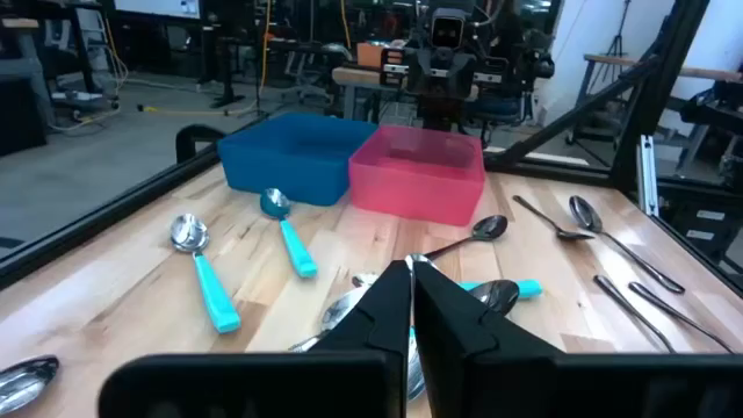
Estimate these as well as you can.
If the robot picked up the teal-handled spoon at x=189, y=233, it would carry it to the pink bin at x=392, y=189 by moving it to the right in the frame.
To reach the teal-handled spoon at x=189, y=233, the teal handle at x=305, y=266 would have to move horizontally in the image, toward the left.
the on-screen vertical direction for getting the pink bin at x=392, y=189 to the teal handle at x=305, y=266 is down
